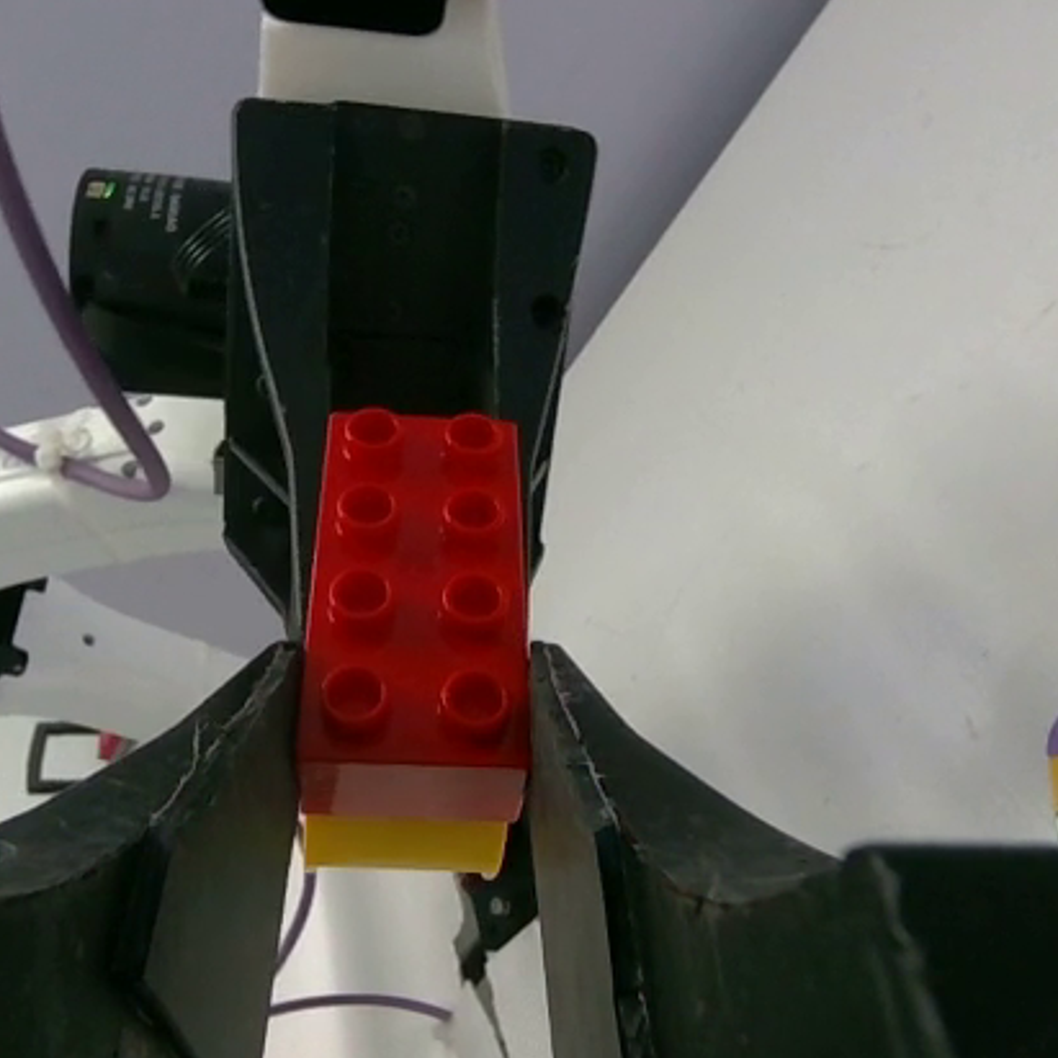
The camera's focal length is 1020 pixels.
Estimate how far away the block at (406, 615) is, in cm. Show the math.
Real size ≈ 3.0 cm
Endpoints: (310, 611), (526, 620)
Size in pixels = √((526 − 310)² + (620 − 611)²) = 216 px
Distance = focal length × real size / size in pixels = 1020 × 3.0 / 216 = 14.2 cm
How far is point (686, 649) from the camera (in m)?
0.572
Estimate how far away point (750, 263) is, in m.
0.628
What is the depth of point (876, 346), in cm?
51.7
